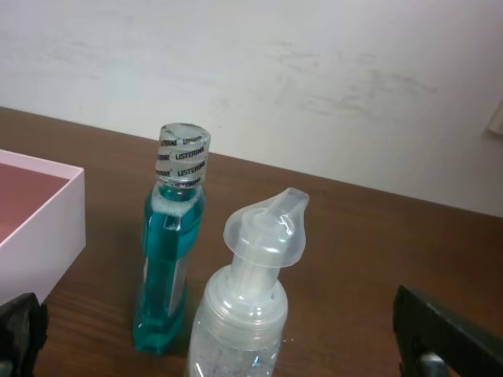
Does the teal mouthwash bottle at (x=176, y=198) measure wider than 0.6 inches across? yes
